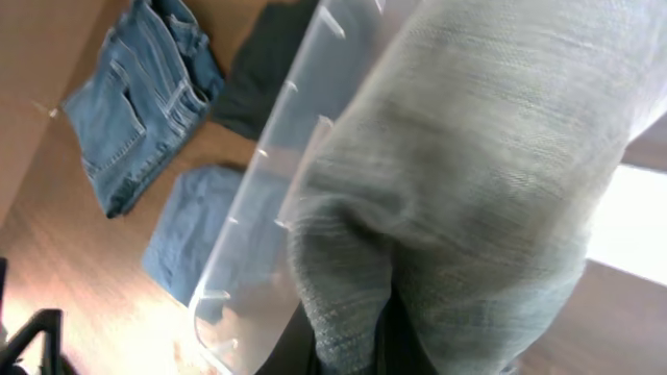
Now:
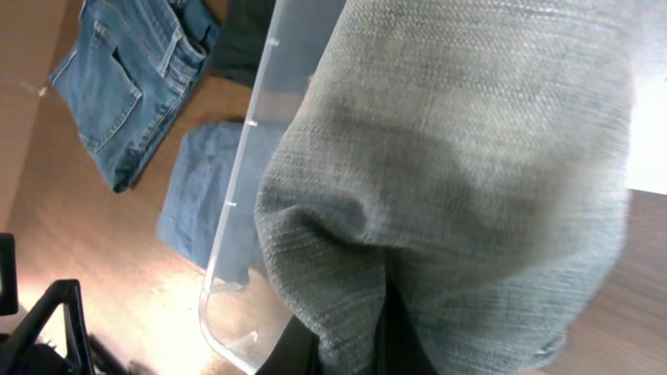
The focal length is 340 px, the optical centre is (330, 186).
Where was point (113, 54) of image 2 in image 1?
[124, 91]
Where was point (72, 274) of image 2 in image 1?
[54, 293]
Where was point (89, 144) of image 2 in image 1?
[89, 169]
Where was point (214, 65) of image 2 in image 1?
[214, 113]
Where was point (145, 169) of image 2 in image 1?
[139, 199]
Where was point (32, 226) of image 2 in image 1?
[24, 239]
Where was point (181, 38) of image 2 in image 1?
[187, 85]
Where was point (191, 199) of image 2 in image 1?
[177, 236]
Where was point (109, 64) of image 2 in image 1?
[120, 99]
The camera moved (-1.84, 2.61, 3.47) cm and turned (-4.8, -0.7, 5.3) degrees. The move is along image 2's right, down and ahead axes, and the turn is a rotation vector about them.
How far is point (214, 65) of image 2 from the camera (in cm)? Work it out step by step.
Match in image 1: (214, 113)
Lens distortion: small
Corrected for the turn = (214, 113) rotated by (4.8, 0.7, -5.3) degrees = (209, 94)
Parallax in y = 94 - 65 = 29 px
Pixels from centre = 94 - 186 = -92 px
Depth = (focal length * move down - pixels from centre * move ahead) / parallax = (340 * 2.61 - (-92) * 3.47) / 29 = (887.4 - (-319.24)) / 29 = 1206.64 / 29 = 41.6 cm
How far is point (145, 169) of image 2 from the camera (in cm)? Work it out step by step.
Match in image 1: (139, 199)
Lens distortion: small
Corrected for the turn = (139, 199) rotated by (4.8, 0.7, -5.3) degrees = (145, 188)
Parallax in y = 188 - 169 = 19 px
Pixels from centre = 188 - 186 = 2 px
Depth = (focal length * move down - pixels from centre * move ahead) / parallax = (340 * 2.61 - 2 * 3.47) / 19 = (887.4 - 6.94) / 19 = 880.46 / 19 = 46.3 cm
